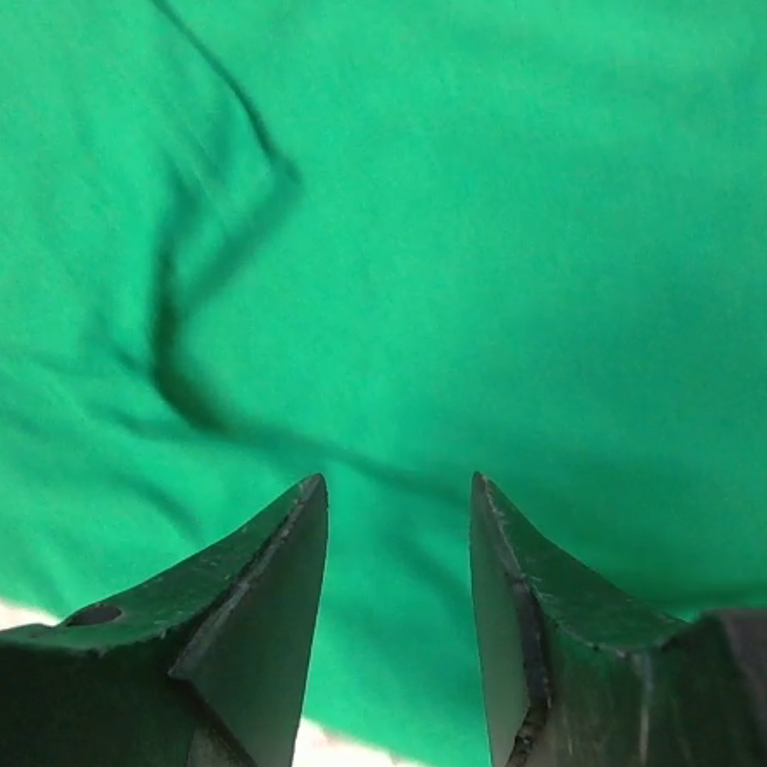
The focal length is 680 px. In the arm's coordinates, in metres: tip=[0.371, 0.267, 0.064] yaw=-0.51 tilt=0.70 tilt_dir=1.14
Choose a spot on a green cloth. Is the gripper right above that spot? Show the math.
Green cloth: at (615, 258)
Going straight down, the gripper lands at: (415, 444)
Offset right in the image: about 0.054 m
Offset up in the image: about 0.052 m
Image right, in the arm's axes = (cos(yaw), sin(yaw)) = (cos(-0.51), sin(-0.51)) = (0.873, -0.488)
Image up, in the arm's axes = (-sin(yaw), cos(yaw)) = (0.488, 0.873)
Move = offset right * image right + offset up * image up = 0.054 * (0.873, -0.488) + 0.052 * (0.488, 0.873) = (0.073, 0.019) m
Target = tip + move = (0.371, 0.267) + (0.073, 0.019) = (0.444, 0.286) m
Length of the move = sqrt(0.073^2 + 0.019^2) = 0.075 m
Lined up (within 0.02 m)? 0.075 >= 0.02, so no
